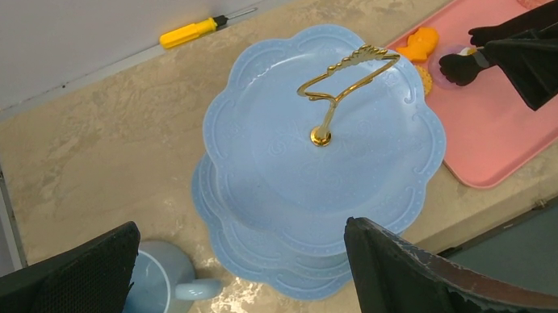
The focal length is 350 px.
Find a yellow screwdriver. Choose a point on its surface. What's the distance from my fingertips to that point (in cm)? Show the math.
Where the fingertips would meet: at (246, 226), depth ≈ 14.8 cm
Yellow screwdriver: at (187, 33), depth ≈ 49.2 cm
Forward = object depth - fingertip depth = 49.2 - 14.8 = 34.4 cm
Right of the fingertips ≈ -10.2 cm
Down from the fingertips ≈ -21.6 cm
Distance = √(forward² + right² + down²) = √(34.4² + (-10.2)² + (-21.6)²) = 41.9 cm
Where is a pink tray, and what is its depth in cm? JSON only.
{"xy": [498, 132], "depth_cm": 43.7}
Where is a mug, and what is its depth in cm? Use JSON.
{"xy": [190, 289], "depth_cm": 35.1}
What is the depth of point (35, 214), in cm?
44.5
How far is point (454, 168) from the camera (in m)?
0.426
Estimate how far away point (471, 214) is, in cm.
42.0
